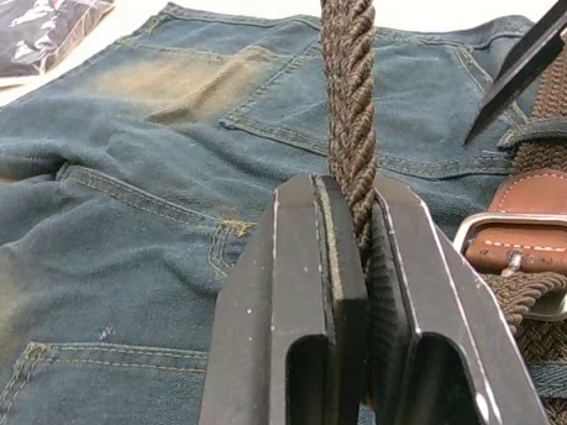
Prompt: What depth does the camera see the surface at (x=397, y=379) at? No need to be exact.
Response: Estimated at 6 cm.

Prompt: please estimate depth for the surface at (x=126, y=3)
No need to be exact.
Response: 62 cm, roughly.

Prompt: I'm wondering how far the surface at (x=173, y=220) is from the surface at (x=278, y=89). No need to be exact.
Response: It's about 15 cm.

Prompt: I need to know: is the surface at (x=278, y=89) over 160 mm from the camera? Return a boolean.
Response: true

